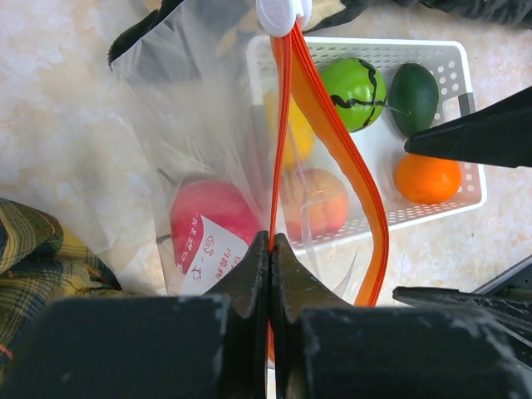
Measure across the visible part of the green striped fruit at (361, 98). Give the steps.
True span ≈ 7.7 cm
Endpoints: (343, 59), (372, 122)
Span in pixels = √((372 − 343)² + (122 − 59)²) = 69 px
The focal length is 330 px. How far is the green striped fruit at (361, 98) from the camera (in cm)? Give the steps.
Depth = focal length × true span ÷ span in pixels = 330 × 7.7 ÷ 69 = 36.8 cm
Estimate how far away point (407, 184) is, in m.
0.421
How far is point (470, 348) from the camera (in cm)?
3.0
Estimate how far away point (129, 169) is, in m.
0.331
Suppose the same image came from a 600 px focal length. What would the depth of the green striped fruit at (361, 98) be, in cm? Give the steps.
Depth = focal length × true span ÷ span in pixels = 600 × 7.7 ÷ 69 = 67.0 cm
